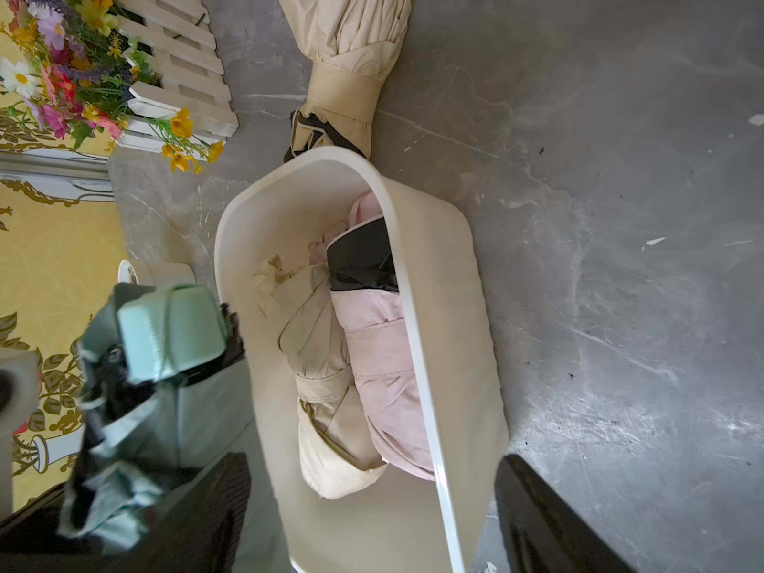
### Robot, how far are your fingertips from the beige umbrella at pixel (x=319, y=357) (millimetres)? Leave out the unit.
134

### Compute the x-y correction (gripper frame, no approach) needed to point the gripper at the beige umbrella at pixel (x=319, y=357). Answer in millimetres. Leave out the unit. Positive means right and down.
(-33, 53)

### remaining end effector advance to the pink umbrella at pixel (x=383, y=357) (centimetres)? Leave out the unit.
9.1

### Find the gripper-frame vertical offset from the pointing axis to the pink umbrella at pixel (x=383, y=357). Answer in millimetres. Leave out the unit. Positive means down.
32

